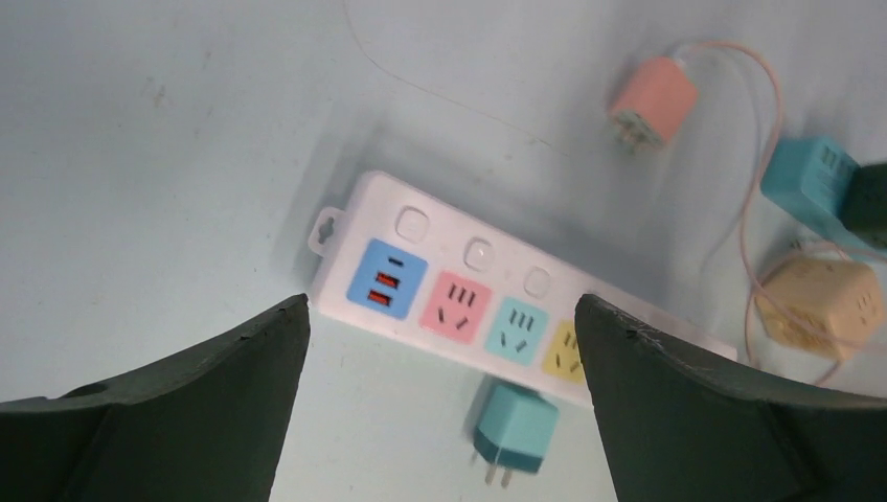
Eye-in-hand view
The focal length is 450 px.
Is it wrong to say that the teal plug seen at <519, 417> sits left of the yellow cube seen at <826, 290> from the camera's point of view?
no

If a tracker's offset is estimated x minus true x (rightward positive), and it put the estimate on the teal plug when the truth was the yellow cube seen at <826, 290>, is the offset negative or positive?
negative

